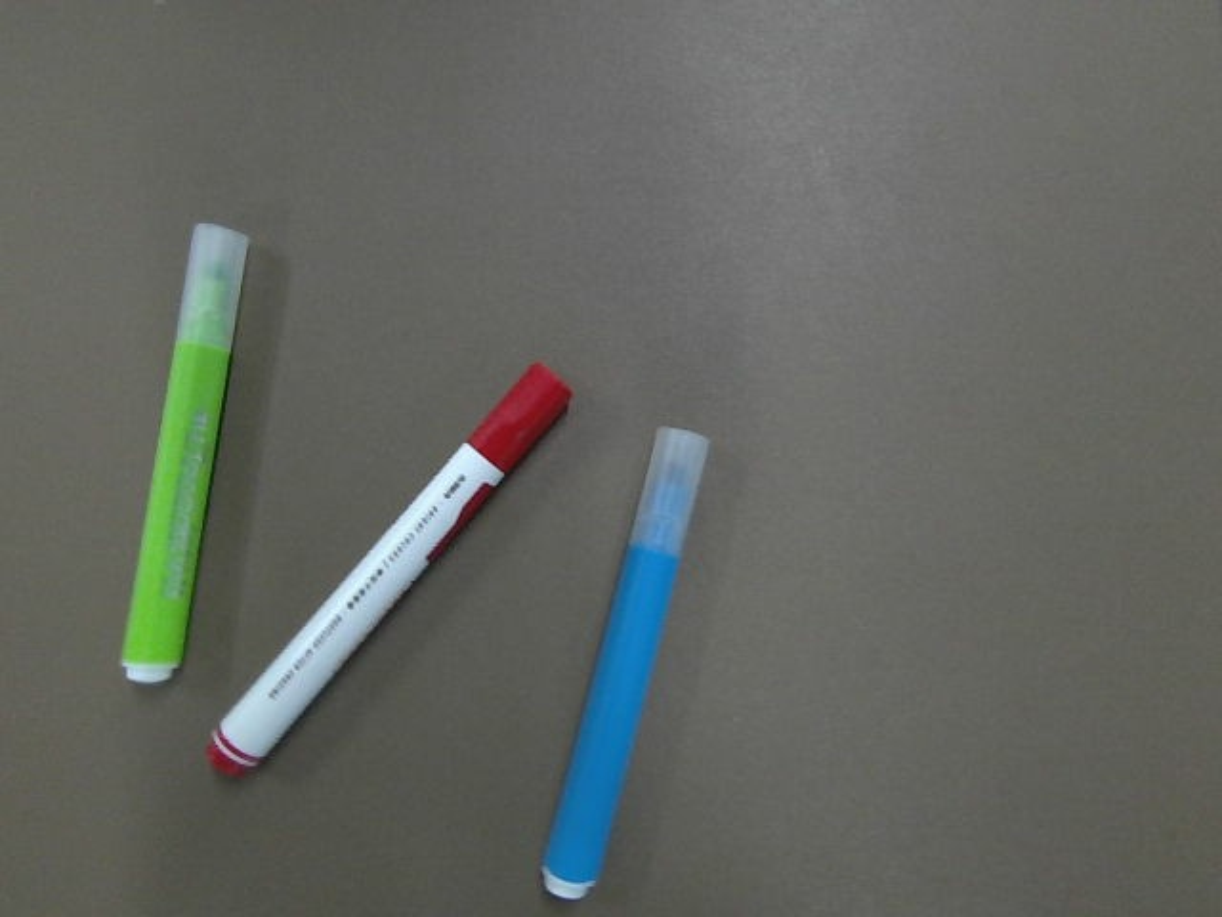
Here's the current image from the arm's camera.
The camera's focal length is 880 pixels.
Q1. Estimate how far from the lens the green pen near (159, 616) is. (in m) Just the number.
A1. 0.249

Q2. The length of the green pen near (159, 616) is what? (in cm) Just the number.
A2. 13.3

